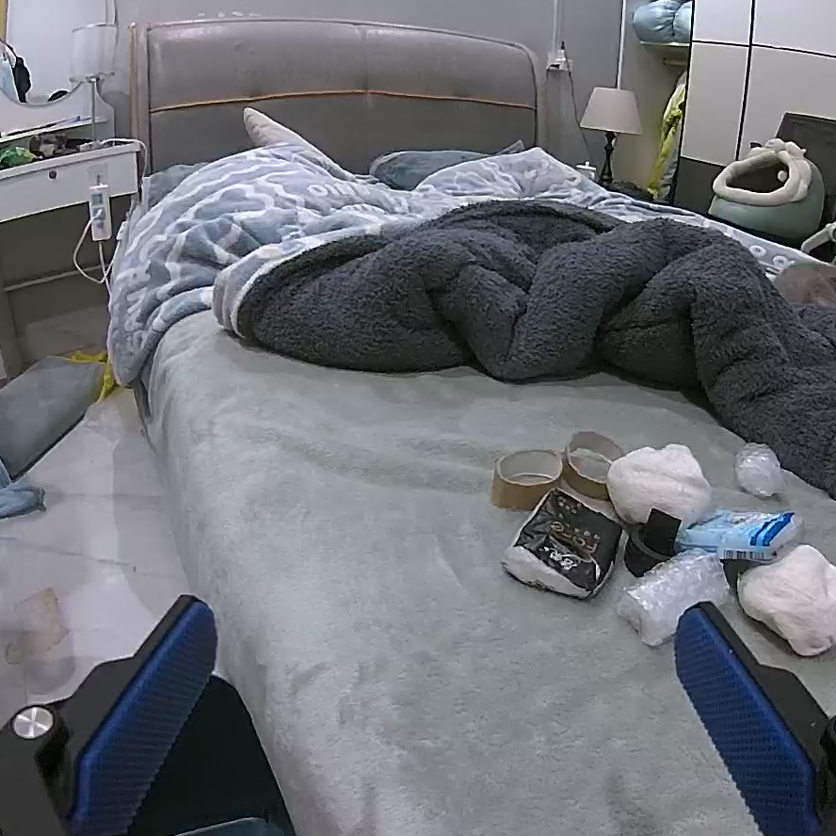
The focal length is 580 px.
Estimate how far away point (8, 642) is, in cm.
69.6
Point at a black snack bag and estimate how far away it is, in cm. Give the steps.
Location: (561, 547)
Edge pixels: (524, 525), (612, 571)
Size in the image = √((612 - 524)² + (571 - 525)²) = 99 px
Real size ≈ 5.8 cm
Distance = focal length · real size / size in the image = 580 · 5.8 / 99 = 34.0 cm
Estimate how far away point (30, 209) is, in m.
1.157
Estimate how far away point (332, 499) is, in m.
0.388
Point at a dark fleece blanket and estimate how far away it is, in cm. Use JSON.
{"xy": [587, 297], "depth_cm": 52.0}
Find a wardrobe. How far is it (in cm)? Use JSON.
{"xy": [804, 72], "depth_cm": 157.8}
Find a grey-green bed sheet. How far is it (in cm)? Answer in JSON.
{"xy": [409, 665], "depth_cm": 27.2}
